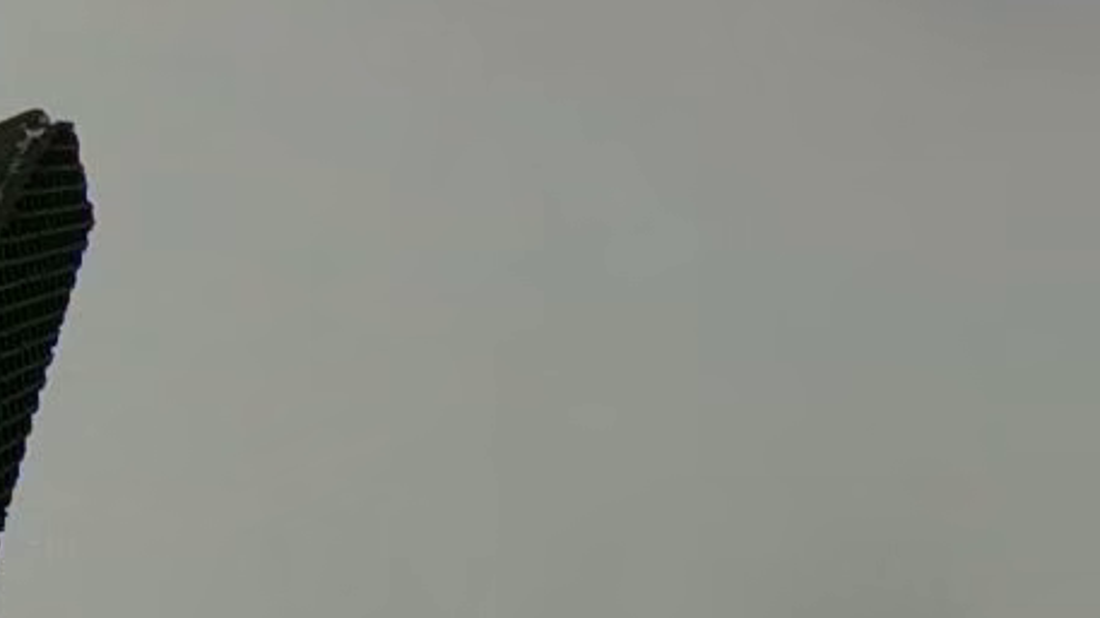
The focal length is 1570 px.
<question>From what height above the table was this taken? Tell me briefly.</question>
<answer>It's 213mm up.</answer>
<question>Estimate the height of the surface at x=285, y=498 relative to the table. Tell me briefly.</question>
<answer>Its height is 0mm.</answer>
